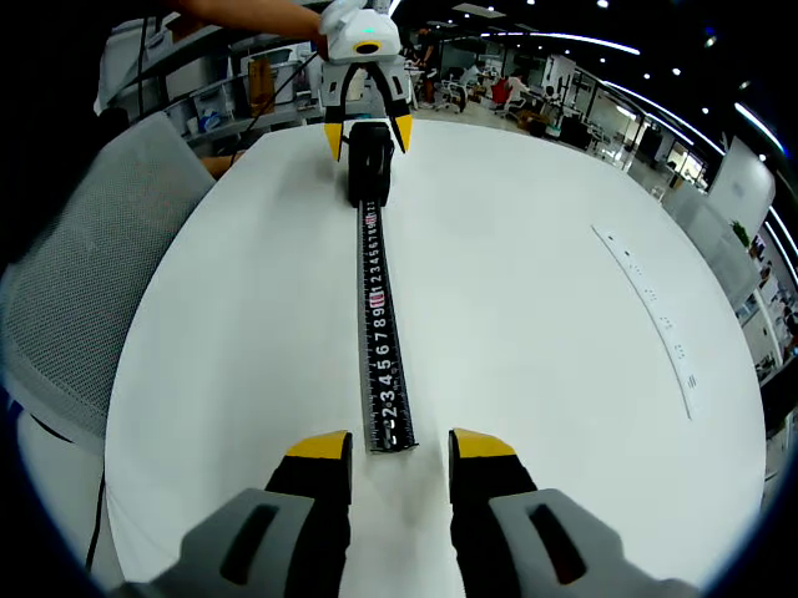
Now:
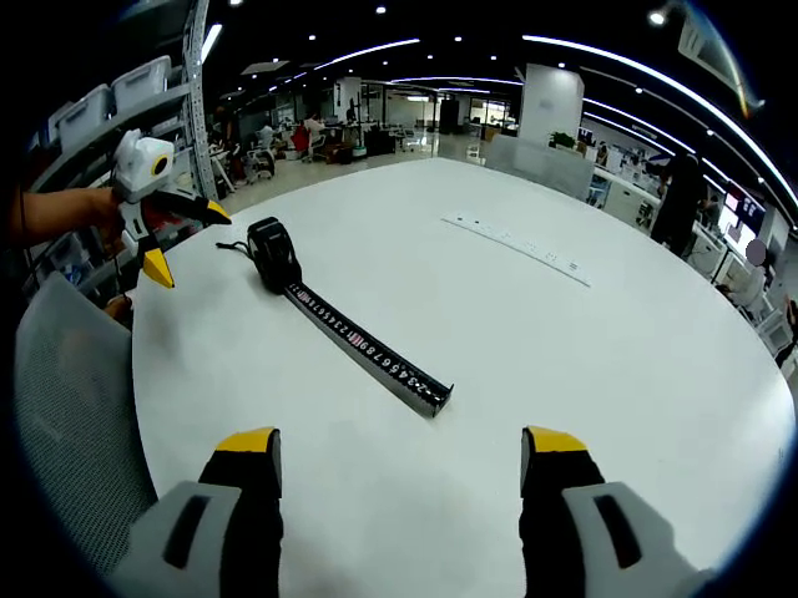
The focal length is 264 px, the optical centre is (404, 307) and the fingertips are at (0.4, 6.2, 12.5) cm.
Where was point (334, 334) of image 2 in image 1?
[362, 278]
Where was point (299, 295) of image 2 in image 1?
[368, 217]
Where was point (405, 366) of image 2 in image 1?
[396, 372]
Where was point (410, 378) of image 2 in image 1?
[389, 390]
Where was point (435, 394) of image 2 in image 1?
[394, 435]
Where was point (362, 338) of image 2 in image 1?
[384, 301]
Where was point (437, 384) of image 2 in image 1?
[407, 423]
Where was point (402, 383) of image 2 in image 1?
[373, 389]
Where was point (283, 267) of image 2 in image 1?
[369, 177]
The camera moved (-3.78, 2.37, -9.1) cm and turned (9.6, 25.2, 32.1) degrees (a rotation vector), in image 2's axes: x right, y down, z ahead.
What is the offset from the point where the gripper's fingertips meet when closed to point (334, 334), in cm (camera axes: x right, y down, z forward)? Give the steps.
Same point in image 1: (362, 278)
Lens distortion: small
Corrected for the turn = (362, 278) rotated by (-9.6, -25.2, -32.1) degrees = (232, 388)
Disparity in x = 232 - 334 = -102 px
Pixels from centre = 232 - 404 = -172 px
Depth = (focal length * move right - pixels from centre * move ahead) / disparity = (264 * (-3.78) - (-172) * (-9.1)) / (-102) = (-997.92 - 1565.2) / (-102) = -2563.12 / (-102) = 25.1 cm
Right of the camera = (x - centre x) * depth / focal length = (334 - 404) * 25.1 / 264 = -6.7 cm
Down from the camera = (y - centre y) * depth / focal length = (334 - 307) * 25.1 / 264 = 2.6 cm
Offset = (right, down, depth) - fingertips = (-6.7, 2.6, 25.1) - (0.4, 6.2, 12.5) = (-7.1, -3.6, 12.6) cm
Would the fingertips close on that exact spot? no
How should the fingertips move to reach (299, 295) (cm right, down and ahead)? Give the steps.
Same point in image 1: (368, 217)
Lens distortion: small
Corrected for the turn = (368, 217) rotated by (-9.6, -25.2, -32.1) degrees = (202, 323)
Disparity in x = 202 - 299 = -97 px
Pixels from centre = 202 - 404 = -202 px
Depth = (focal length * move right - pixels from centre * move ahead) / disparity = (264 * (-3.78) - (-202) * (-9.1)) / (-97) = (-997.92 - 1838.2) / (-97) = -2836.12 / (-97) = 29.2 cm
Right of the camera: about -12.3 cm
Down from the camera: about -1.4 cm
Offset = (right, down, depth) - fingertips = (-12.3, -1.4, 29.2) - (0.4, 6.2, 12.5) = (-12.7, -7.6, 16.7) cm
Would the fingertips close on that exact spot? no
